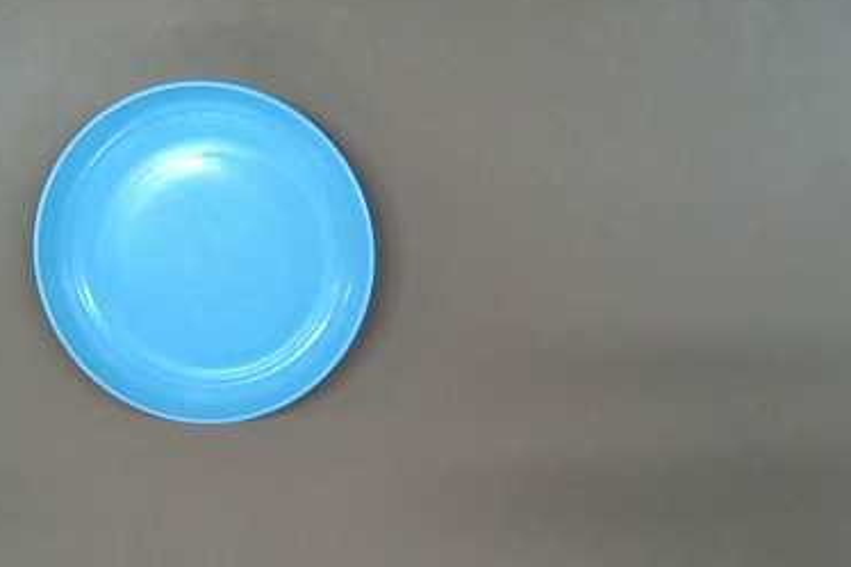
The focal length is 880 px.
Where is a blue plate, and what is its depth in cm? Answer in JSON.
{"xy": [203, 233], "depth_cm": 52.5}
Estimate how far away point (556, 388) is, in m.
0.539
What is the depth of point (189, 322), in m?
0.535
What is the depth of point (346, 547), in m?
0.564
